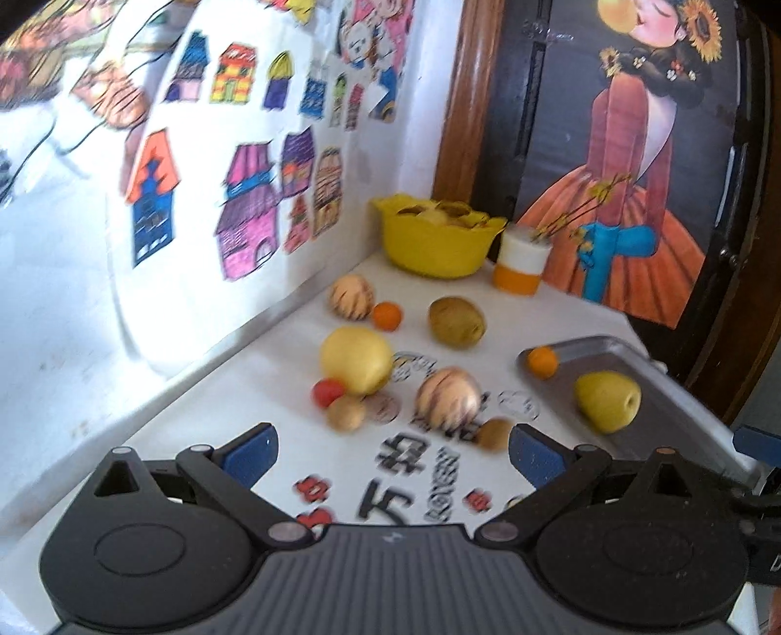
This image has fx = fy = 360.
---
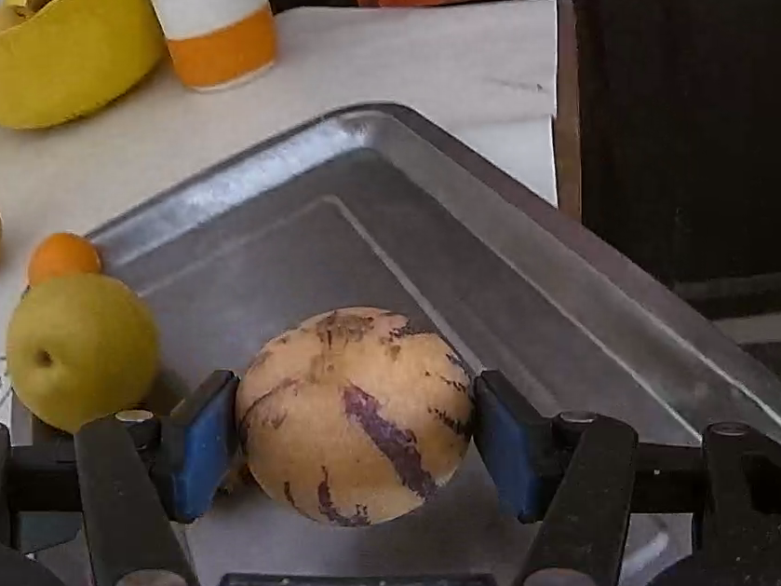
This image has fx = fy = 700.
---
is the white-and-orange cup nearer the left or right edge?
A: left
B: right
A
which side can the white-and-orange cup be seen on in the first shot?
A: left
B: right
B
